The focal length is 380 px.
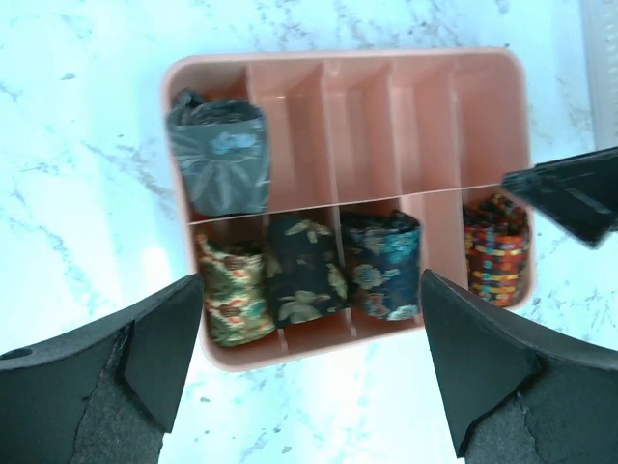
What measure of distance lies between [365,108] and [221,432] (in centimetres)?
35.4

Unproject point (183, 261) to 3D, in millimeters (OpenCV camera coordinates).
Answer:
(-123, 26, 355)

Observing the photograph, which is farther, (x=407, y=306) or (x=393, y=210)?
(x=393, y=210)

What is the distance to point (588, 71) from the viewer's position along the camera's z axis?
452 millimetres

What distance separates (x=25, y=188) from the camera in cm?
31.9

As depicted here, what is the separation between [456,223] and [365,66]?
0.548ft

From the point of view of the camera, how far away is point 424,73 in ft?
1.160

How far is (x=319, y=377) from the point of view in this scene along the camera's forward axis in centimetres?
39.8

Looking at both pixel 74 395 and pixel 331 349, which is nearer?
pixel 74 395

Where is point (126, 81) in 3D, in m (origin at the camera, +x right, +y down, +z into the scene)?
(-0.166, -0.134, 0.331)

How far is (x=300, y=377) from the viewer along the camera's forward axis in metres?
0.393

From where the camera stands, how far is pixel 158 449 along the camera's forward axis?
0.352ft

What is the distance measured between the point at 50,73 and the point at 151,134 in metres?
0.092

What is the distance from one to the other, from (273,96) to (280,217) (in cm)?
13.8

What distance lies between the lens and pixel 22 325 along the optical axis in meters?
0.326

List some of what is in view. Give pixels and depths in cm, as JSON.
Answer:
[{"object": "tray", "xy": [338, 57], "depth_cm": 28.9}]

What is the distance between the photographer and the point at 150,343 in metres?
0.101

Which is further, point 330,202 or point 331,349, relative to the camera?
point 330,202
